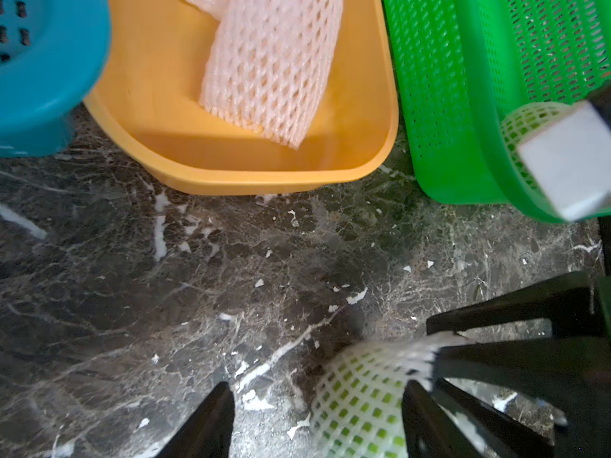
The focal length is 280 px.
Am I, at my fingertips, closer than 220 mm to the yellow tub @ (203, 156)?
Answer: yes
Tell me how to nudge the arm so it's aiming right at the blue basket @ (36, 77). Use millimetres. A rough figure will do.
Answer: 69 mm to the left; 91 mm up
What's the depth of the blue basket in this frame? Use millimetres. A rough figure will do.
Answer: roughly 68 mm
